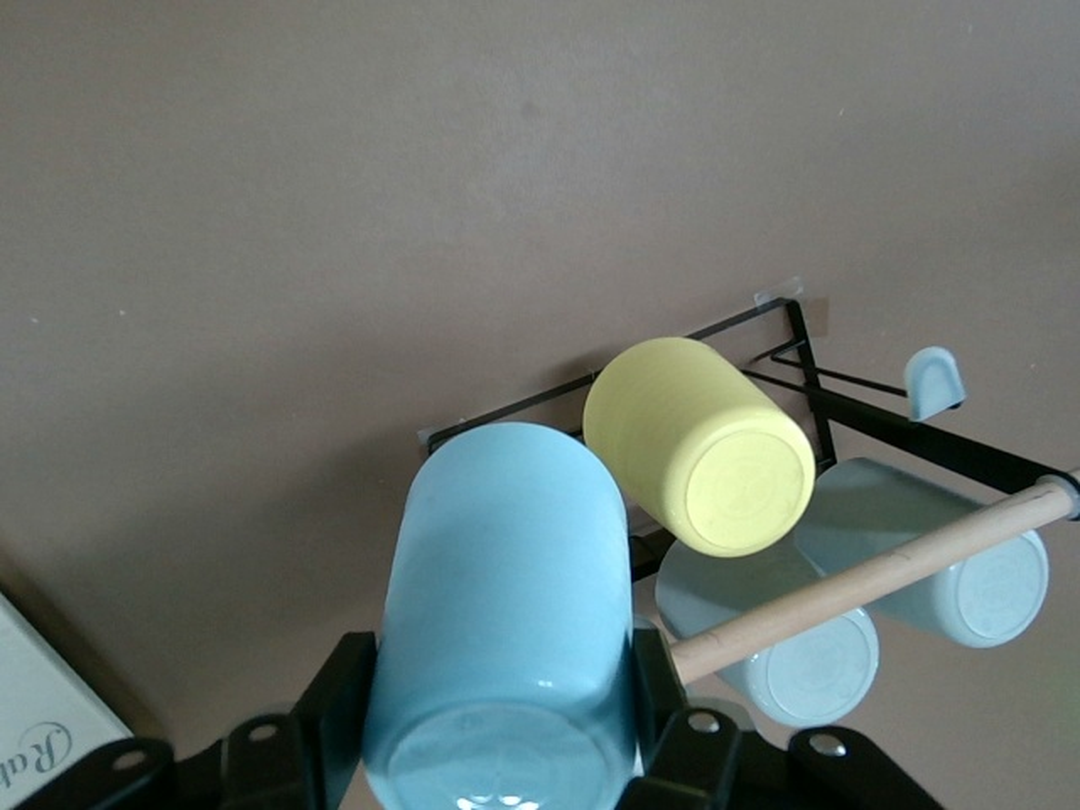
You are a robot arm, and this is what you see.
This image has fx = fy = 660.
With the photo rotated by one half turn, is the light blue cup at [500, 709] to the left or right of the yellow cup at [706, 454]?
Right
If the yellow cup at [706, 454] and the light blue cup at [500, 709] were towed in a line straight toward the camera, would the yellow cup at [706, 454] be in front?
No
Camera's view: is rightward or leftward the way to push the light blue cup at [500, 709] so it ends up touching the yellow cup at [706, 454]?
Rightward
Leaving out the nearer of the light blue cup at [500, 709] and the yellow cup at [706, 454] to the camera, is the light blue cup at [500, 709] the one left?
No
